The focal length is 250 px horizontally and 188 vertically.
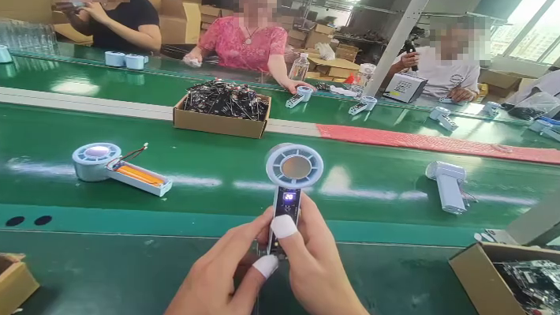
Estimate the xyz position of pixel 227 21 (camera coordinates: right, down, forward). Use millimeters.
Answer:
(-248, -840, 998)

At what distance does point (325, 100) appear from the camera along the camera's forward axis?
1.581m

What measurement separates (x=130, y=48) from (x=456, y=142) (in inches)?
64.56

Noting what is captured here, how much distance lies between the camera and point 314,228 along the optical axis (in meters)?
0.290

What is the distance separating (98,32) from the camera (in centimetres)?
112.2

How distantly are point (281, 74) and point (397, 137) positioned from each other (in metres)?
0.531

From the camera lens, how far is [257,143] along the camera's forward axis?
58.9 centimetres

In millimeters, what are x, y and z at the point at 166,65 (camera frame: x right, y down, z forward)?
(-596, -632, 1187)

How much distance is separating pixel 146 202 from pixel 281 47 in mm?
946

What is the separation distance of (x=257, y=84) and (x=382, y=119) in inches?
26.34

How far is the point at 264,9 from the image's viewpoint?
0.883 meters

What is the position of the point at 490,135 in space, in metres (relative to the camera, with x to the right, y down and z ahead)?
(3.343, -0.468, 3.897)

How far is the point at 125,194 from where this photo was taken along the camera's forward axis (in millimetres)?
410

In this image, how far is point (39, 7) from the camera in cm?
115.0

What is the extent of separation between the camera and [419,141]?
29.53 inches

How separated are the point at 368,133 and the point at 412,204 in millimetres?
291

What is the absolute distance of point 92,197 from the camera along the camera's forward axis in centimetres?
39.7

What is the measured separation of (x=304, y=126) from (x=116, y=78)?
752mm
